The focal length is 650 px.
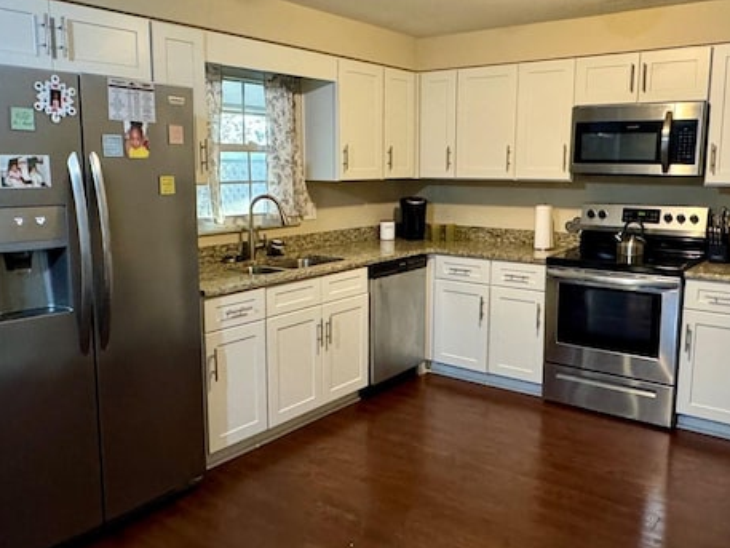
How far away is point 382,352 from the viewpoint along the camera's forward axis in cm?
419

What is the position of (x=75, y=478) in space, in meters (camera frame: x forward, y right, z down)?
(2.53, -1.11, 0.78)

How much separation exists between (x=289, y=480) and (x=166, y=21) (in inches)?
88.4

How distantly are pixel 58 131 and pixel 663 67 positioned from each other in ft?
10.5

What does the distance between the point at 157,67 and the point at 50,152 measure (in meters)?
0.87

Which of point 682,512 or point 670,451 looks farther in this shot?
point 670,451

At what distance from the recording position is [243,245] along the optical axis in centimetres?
390

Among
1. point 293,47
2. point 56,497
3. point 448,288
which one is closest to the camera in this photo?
point 56,497

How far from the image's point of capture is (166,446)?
2841 millimetres

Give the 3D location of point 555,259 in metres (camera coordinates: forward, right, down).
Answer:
(3.94, 1.17, -0.09)

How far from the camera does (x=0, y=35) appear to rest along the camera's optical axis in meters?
2.49

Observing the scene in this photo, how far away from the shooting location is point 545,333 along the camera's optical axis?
404 centimetres

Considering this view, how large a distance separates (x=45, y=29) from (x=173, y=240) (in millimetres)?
976

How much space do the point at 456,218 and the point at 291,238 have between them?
4.81 ft

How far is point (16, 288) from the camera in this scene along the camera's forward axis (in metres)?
2.39

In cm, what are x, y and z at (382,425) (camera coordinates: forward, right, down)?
(373, 10, 87)

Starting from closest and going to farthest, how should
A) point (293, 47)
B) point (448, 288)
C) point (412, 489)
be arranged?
point (412, 489) → point (293, 47) → point (448, 288)

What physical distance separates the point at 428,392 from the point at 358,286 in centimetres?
90

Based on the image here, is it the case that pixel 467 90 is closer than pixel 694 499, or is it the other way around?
pixel 694 499

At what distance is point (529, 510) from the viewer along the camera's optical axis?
2836 mm

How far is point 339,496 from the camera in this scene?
9.73ft

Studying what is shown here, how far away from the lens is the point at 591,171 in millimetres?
3992

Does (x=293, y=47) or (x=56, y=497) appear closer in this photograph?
(x=56, y=497)
